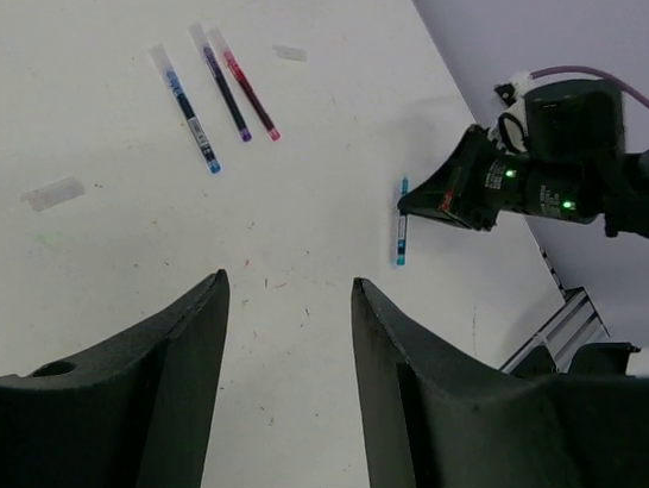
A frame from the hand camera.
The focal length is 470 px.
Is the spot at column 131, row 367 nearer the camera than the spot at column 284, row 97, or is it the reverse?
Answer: spot at column 131, row 367
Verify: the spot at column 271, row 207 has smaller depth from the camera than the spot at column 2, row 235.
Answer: nope
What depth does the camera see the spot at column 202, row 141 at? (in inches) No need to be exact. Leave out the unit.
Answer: 18
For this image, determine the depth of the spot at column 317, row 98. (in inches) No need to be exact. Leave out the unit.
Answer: 23
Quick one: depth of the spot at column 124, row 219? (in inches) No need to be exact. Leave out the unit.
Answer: 15
